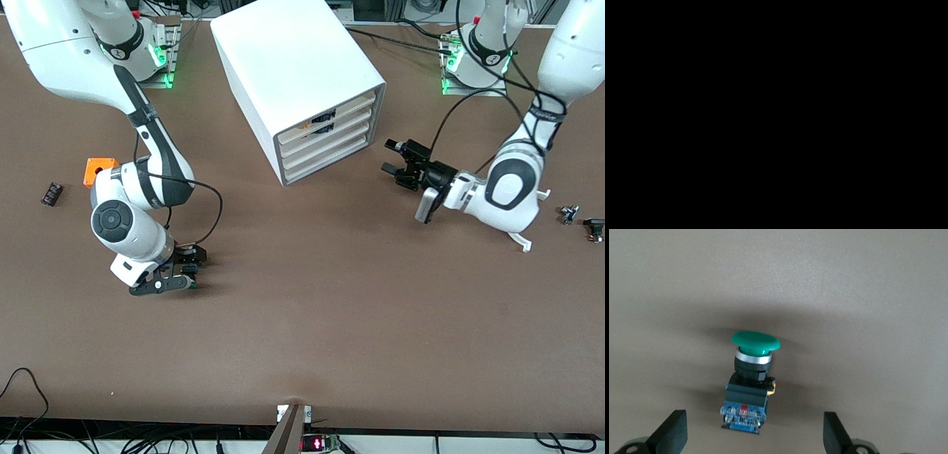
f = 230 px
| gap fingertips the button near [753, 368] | 4 centimeters |
